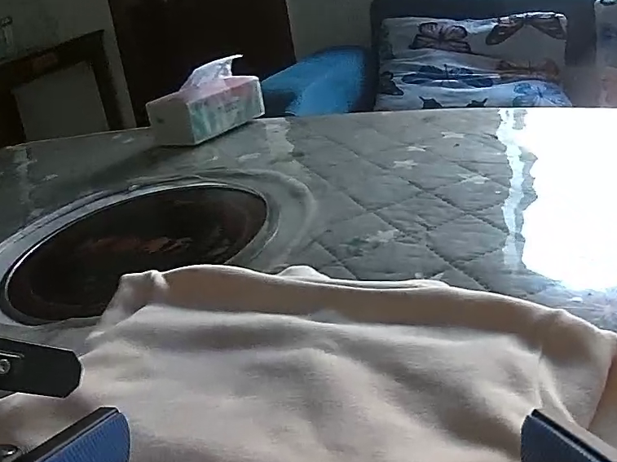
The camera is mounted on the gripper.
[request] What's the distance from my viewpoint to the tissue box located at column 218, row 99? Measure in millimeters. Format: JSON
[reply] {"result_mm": 697}
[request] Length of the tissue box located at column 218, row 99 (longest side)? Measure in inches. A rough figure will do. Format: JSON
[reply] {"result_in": 6}
